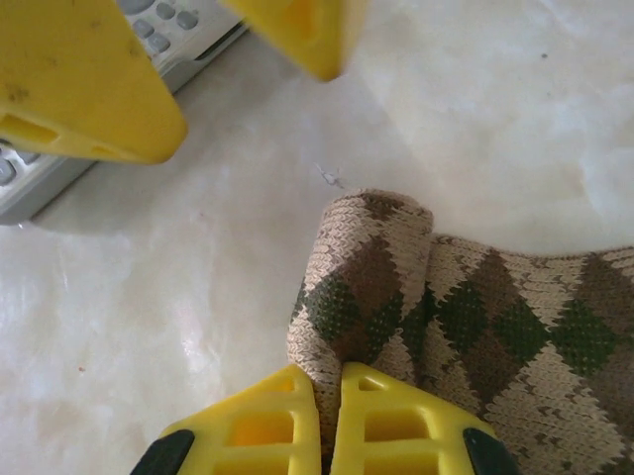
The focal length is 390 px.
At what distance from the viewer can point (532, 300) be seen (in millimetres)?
102

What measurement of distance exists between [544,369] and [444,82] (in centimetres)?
9.7

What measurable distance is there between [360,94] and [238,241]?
6.8cm

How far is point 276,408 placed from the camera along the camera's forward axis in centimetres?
7.0

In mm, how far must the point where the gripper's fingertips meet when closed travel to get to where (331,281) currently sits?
28

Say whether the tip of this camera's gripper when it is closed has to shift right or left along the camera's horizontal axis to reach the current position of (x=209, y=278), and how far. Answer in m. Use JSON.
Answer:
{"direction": "left", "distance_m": 0.036}

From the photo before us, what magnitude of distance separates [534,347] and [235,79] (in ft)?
0.45

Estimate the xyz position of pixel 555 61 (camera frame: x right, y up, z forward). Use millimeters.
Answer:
(80, 61, 130)

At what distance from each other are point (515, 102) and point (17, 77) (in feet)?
0.45

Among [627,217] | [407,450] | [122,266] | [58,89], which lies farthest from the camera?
[122,266]

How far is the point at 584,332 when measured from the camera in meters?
0.10

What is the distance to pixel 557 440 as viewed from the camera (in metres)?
0.09

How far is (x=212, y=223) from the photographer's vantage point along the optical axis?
0.438ft

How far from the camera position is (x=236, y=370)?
11.5 cm

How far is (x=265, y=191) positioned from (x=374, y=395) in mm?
80

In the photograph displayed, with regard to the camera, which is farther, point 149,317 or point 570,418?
point 149,317

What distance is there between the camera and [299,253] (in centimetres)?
12.4

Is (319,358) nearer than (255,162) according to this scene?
Yes

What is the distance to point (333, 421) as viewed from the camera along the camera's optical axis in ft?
0.23

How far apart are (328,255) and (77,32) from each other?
0.07 metres

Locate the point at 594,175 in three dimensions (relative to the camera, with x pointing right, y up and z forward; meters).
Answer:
(0.083, 0.020, 0.115)

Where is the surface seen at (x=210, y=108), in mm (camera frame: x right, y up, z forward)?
(-41, 52, 151)

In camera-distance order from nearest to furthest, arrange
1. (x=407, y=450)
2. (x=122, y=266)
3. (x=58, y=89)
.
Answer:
(x=407, y=450)
(x=58, y=89)
(x=122, y=266)

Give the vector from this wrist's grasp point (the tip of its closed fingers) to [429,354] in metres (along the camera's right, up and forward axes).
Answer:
(0.029, 0.005, 0.011)

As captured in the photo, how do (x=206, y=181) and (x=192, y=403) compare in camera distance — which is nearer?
(x=192, y=403)

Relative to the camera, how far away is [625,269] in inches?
3.93

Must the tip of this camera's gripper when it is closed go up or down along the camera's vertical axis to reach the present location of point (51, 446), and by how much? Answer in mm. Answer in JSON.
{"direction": "down", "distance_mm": 28}
